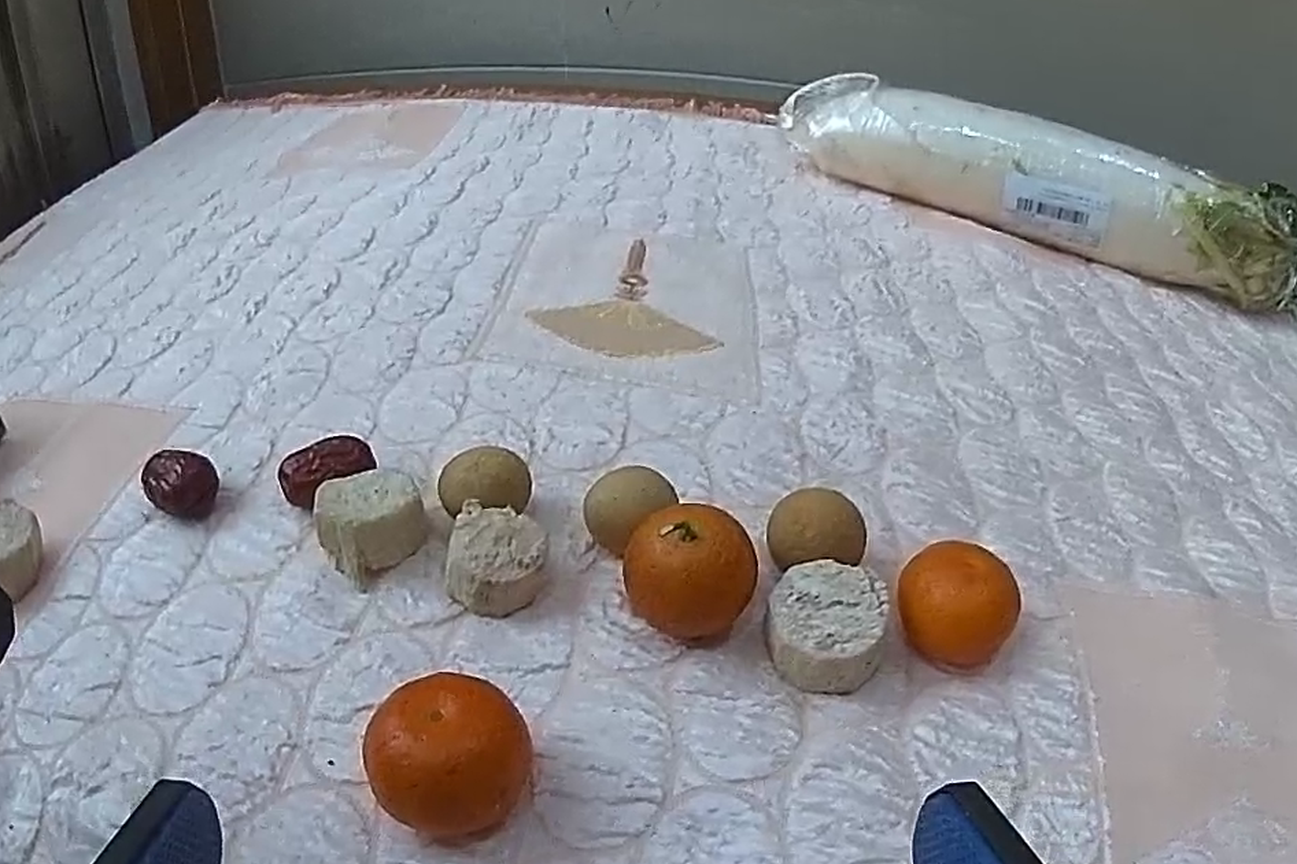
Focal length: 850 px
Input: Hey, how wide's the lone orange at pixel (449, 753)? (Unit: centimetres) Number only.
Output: 3.5
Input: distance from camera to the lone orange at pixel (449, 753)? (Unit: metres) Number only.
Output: 0.159
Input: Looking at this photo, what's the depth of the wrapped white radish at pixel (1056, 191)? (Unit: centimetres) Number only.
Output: 35.7
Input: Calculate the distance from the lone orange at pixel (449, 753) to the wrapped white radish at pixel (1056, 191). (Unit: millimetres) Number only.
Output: 415
